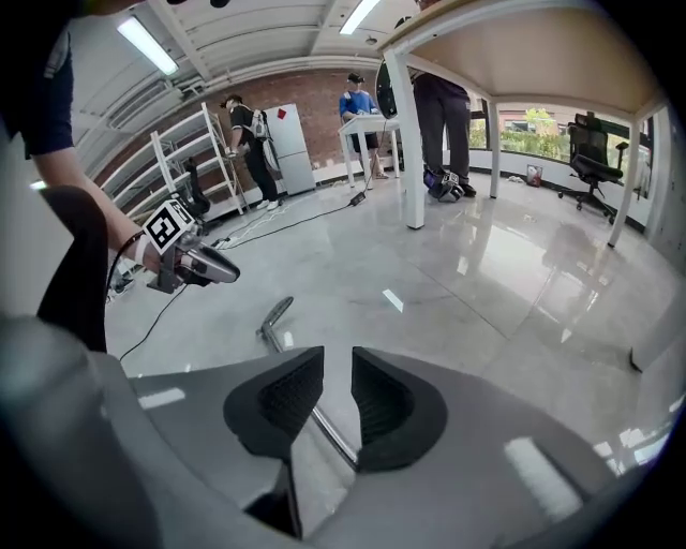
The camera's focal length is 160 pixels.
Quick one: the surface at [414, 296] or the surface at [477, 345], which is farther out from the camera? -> The surface at [414, 296]
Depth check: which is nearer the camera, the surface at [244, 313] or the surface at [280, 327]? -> The surface at [280, 327]
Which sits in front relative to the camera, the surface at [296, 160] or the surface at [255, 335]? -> The surface at [255, 335]
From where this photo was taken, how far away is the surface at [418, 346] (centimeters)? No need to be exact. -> About 26 cm
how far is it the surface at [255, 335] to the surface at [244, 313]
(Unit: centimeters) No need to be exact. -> About 11 cm
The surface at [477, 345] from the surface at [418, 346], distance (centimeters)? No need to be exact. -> About 11 cm
